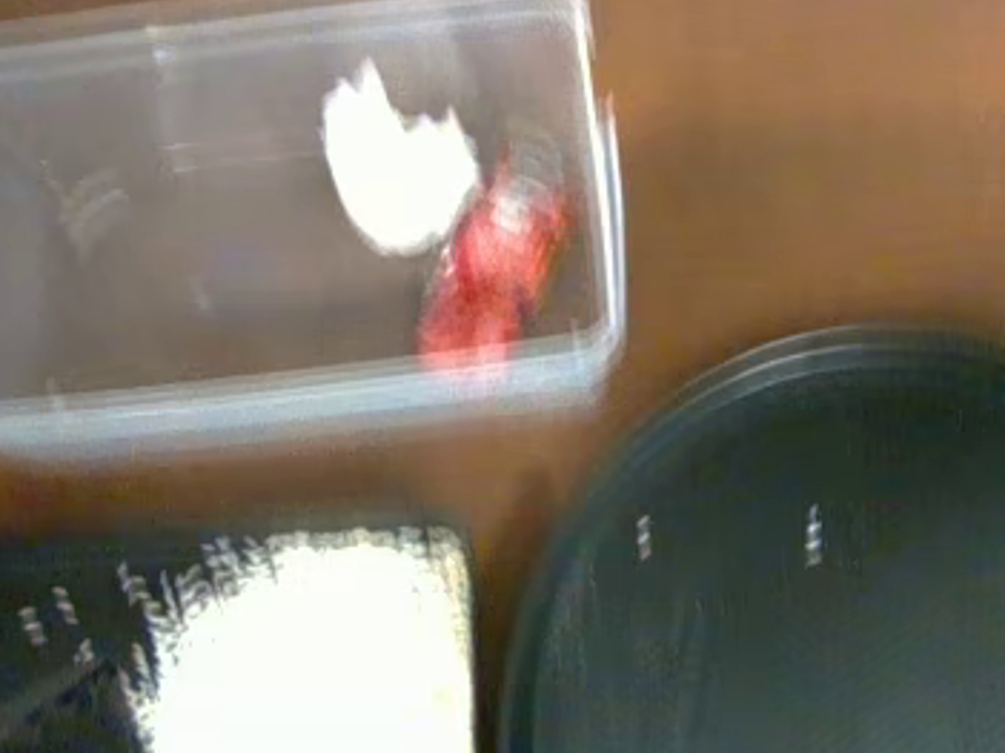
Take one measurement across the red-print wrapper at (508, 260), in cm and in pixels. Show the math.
Actual size ≈ 5.4 cm
Edges: (451, 240), (548, 275)
Size in pixels = √((548 - 451)² + (275 - 240)²) = 103 px
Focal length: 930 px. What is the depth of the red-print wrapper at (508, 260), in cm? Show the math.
Depth = focal length × actual size / size in pixels = 930 × 5.4 / 103 = 48.8 cm
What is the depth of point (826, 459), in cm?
44.4
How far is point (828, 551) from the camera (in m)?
0.43
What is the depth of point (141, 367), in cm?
48.0
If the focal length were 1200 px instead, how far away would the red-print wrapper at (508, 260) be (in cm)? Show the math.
Depth = focal length × actual size / size in pixels = 1200 × 5.4 / 103 = 62.9 cm
